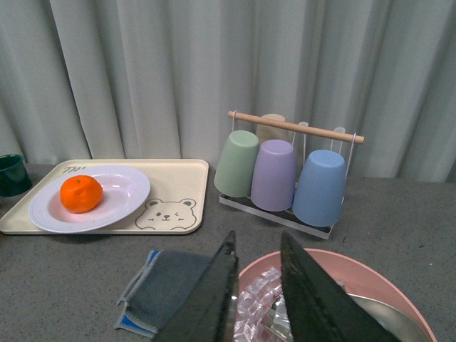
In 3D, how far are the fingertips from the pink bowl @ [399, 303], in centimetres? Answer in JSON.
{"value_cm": 27.1}
